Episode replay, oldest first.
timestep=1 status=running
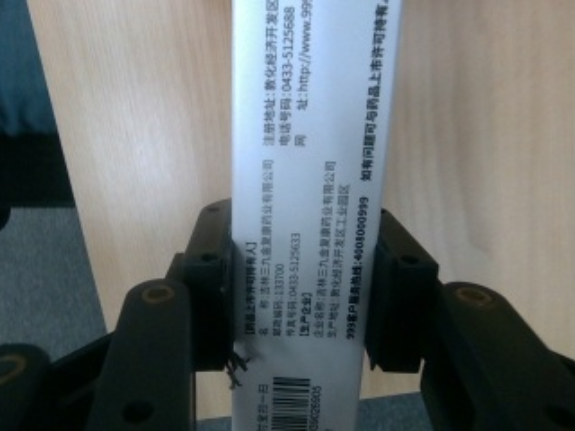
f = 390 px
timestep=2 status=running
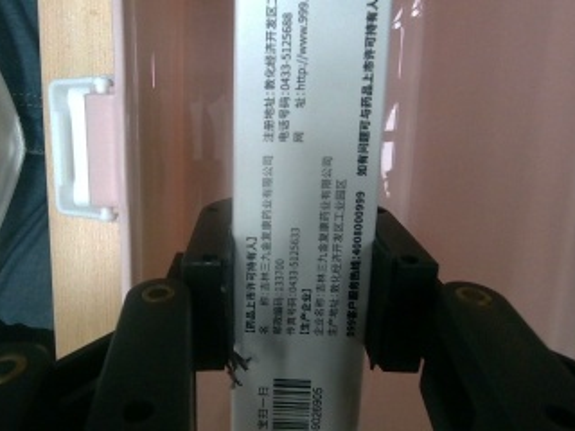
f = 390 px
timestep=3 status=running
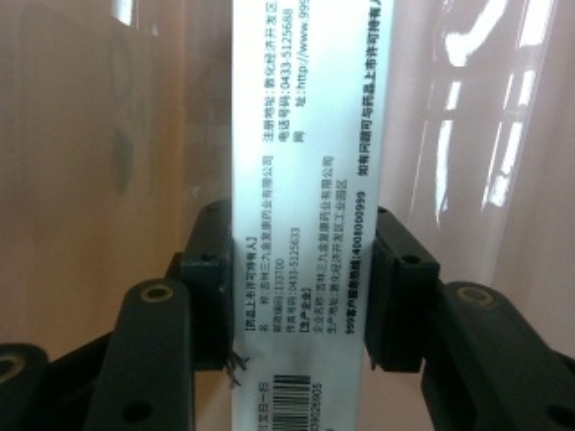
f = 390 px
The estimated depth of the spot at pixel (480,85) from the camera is 6.5 in.
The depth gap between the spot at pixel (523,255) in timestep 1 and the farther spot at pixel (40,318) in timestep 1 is 23.8 in.
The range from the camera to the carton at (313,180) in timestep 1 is 3.1 in.
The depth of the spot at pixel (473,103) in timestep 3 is 6.6 in.
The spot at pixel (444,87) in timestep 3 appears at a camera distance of 6.5 in.
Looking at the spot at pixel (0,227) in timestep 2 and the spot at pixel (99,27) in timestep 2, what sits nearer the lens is the spot at pixel (99,27) in timestep 2.
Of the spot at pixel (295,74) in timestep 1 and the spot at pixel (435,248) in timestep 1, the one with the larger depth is the spot at pixel (435,248) in timestep 1.
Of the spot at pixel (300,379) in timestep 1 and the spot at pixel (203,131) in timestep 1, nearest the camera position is the spot at pixel (300,379) in timestep 1.
